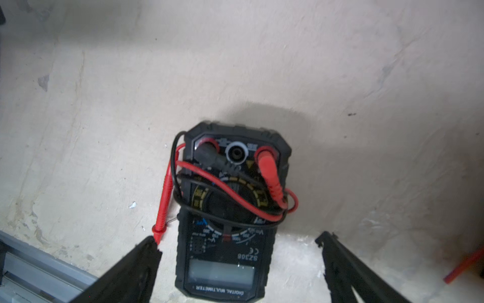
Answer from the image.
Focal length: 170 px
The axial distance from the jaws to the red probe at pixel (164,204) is fifty-one millimetres.
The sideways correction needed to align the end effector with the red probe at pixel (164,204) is sixty-seven millimetres to the left.
